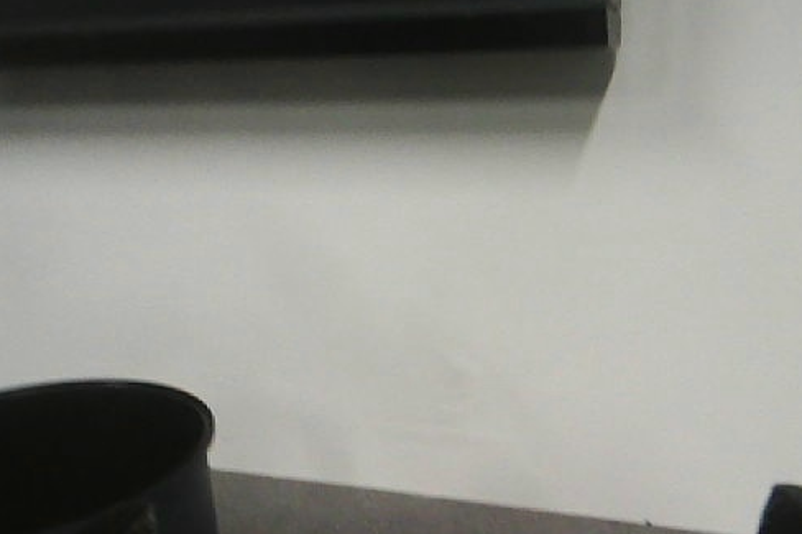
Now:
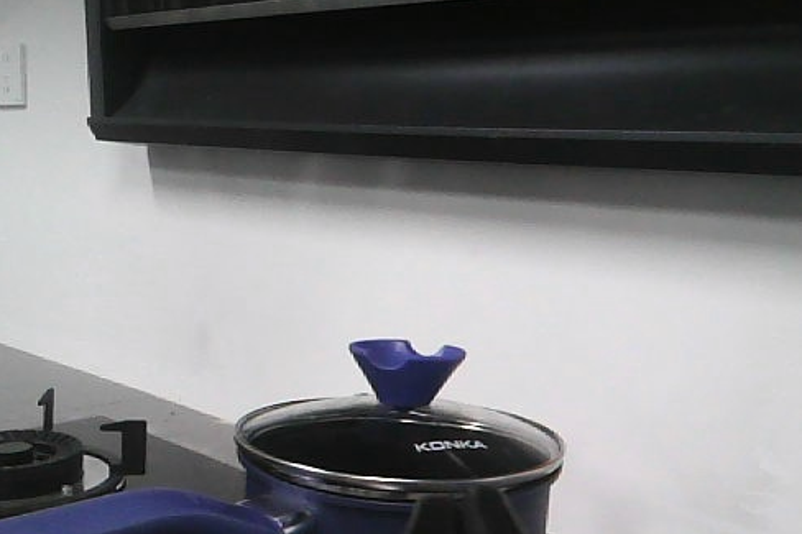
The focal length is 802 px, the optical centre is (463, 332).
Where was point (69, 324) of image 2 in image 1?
out of view
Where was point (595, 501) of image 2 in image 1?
[303, 432]
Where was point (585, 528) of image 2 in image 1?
[301, 460]
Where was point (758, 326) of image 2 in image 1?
[424, 223]
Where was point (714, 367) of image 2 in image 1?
[390, 272]
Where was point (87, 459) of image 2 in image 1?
out of view
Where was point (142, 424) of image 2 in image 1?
out of view
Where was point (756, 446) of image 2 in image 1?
[445, 345]
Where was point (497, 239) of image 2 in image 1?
[128, 161]
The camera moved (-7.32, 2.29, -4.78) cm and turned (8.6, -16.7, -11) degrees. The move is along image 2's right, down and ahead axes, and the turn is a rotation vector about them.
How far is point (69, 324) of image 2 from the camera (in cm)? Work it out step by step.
Match in image 1: out of view, so can't triangulate
Depth by eye ≈ 114.1 cm
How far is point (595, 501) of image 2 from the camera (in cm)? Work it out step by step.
Match in image 1: (303, 432)
Lens distortion: small
Corrected for the turn = (303, 432) rotated by (-8.6, 16.7, 11) degrees = (509, 544)
Shift in x = 509 − 595 = -86 px
Pixels from centre = 509 − 463 = 46 px
Depth = (focal length × move right − pixels from centre × move ahead) ÷ shift = (802 × (-7.32) − 46 × (-4.78)) ÷ (-86) = (-5870.64 − (-219.88)) ÷ (-86) = -5650.76 ÷ (-86) = 65.7 cm
